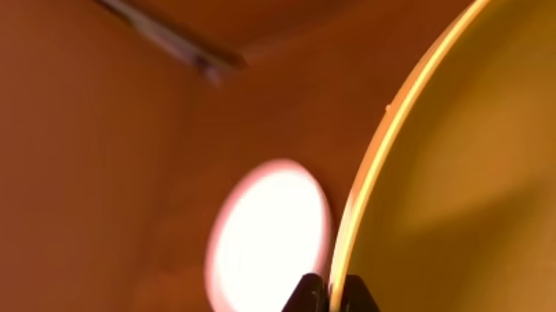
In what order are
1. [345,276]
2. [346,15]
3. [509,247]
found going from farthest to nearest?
1. [346,15]
2. [509,247]
3. [345,276]

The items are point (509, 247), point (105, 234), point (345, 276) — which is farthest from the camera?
point (105, 234)

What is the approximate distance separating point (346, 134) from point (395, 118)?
446 millimetres

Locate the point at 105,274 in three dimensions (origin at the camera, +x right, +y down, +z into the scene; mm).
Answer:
(-270, 187, 754)

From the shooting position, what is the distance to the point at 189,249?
26.43 inches

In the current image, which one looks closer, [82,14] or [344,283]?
[344,283]

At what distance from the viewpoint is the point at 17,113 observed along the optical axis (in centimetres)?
71.6

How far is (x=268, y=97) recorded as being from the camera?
703 mm

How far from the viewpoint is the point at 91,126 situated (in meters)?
0.780

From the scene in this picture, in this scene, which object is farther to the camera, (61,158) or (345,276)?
(61,158)

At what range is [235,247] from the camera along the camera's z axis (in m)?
0.575

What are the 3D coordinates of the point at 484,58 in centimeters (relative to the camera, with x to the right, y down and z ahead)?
(4.9, -2.3, 10.0)

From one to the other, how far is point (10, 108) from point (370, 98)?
21.20 inches

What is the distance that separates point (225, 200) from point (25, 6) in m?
0.446

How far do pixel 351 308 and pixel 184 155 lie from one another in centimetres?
77.7

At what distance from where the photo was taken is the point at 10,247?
0.689 meters

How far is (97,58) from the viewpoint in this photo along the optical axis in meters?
0.800

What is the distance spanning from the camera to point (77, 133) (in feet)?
2.507

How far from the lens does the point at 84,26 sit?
0.793 meters

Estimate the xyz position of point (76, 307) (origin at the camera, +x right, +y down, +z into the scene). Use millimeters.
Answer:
(-300, 228, 723)

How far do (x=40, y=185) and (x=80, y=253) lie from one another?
11.9 cm

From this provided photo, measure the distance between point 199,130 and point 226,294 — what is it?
36.7 cm

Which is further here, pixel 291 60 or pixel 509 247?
pixel 291 60
